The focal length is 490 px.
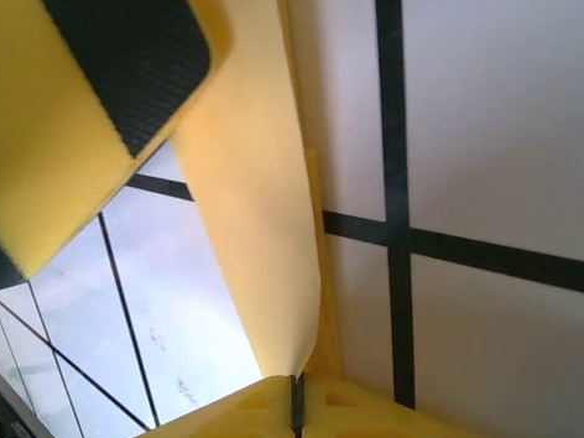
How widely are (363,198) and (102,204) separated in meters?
0.05

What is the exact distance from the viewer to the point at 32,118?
0.233 feet

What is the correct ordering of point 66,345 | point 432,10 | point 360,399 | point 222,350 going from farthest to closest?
point 66,345 > point 222,350 > point 360,399 > point 432,10

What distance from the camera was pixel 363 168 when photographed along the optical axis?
0.07 m

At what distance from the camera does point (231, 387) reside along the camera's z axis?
123 mm

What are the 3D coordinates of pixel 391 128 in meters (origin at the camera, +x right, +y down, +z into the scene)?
(0.013, -0.012, 0.065)

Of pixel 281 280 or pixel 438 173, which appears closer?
pixel 438 173

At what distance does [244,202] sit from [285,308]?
0.068 ft

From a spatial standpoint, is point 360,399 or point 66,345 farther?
point 66,345

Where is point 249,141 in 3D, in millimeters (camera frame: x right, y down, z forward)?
(-7, -13, 82)

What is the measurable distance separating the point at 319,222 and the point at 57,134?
4.3cm

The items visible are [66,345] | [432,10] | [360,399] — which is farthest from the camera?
[66,345]

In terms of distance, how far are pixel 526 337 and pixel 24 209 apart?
7.8cm

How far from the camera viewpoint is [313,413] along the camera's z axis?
0.07m

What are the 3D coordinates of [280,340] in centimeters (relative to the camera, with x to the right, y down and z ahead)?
(-0.2, 2.4, 9.5)

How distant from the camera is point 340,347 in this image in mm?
88

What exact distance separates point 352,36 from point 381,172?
0.02m

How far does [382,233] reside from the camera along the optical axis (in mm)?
72

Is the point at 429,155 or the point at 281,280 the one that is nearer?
the point at 429,155

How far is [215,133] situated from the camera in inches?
3.44

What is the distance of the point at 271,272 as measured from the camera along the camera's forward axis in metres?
0.09

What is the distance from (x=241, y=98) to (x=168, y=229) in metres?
0.05

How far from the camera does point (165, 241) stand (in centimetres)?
12.1
